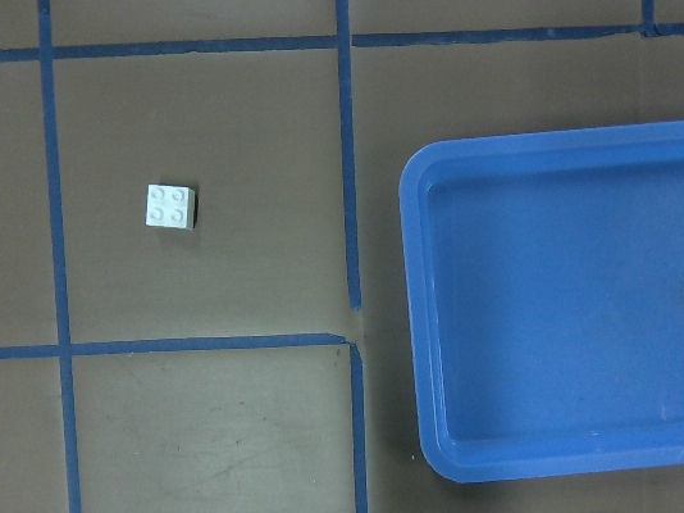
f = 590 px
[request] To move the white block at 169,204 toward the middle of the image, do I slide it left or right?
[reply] right
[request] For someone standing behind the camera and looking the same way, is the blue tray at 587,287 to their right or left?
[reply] right
